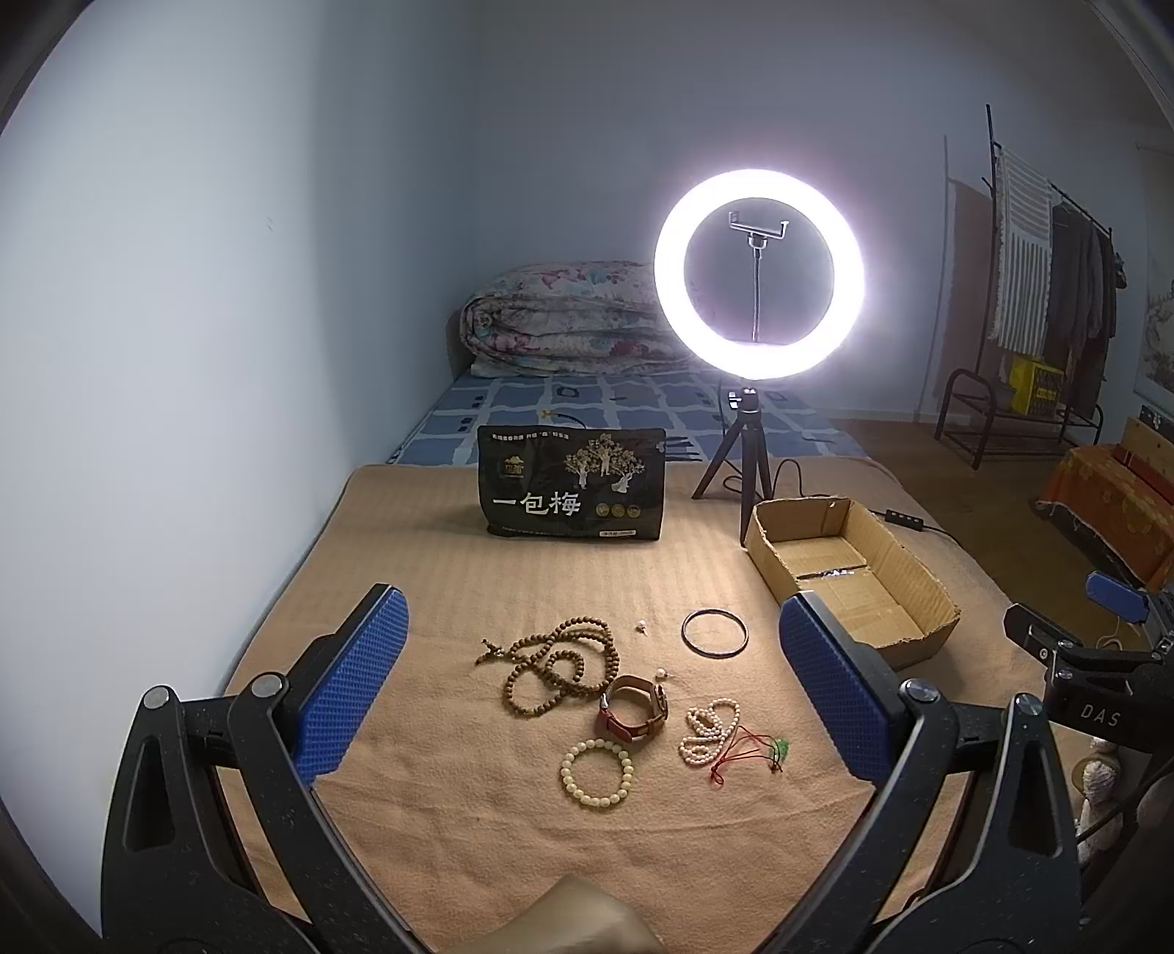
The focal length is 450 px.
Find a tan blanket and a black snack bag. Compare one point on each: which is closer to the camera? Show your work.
Tan blanket: at (446, 796), depth ≈ 26.7 cm
Black snack bag: at (544, 481), depth ≈ 56.7 cm
Depths: 26.7 < 56.7
Closer: tan blanket
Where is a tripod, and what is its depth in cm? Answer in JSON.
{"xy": [748, 425], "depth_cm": 56.9}
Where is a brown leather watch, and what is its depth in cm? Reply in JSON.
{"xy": [629, 733], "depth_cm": 31.8}
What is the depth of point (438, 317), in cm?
113.6
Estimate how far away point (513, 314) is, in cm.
121.4
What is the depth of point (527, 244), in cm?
156.4
